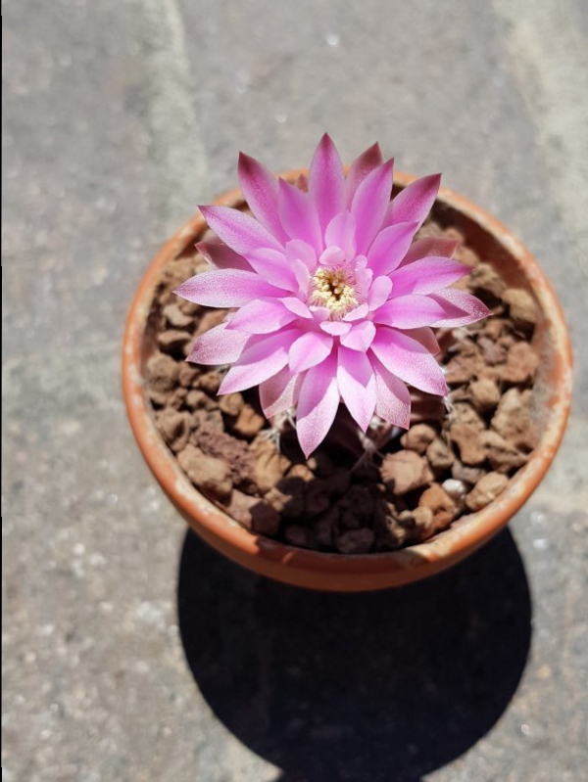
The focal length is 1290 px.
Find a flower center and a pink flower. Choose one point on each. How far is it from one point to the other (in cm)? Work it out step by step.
Flower center: at (334, 291), depth ≈ 26.8 cm
Pink flower: at (328, 294), depth ≈ 26.7 cm
Gap in the image plane ≈ 0.1 cm
Depth gap = 26.8 − 26.7 = 0.1 cm
Straight-line distance = √(gap in the image plane² + depth gap²) = √(0.1² + 0.1²) = 0.1 cm
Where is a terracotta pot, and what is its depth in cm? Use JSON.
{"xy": [385, 562], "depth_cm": 28.7}
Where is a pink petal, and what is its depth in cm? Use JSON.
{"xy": [225, 288], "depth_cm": 26.1}
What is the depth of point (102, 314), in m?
0.388
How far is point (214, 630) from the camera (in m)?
0.348
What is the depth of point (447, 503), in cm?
30.1
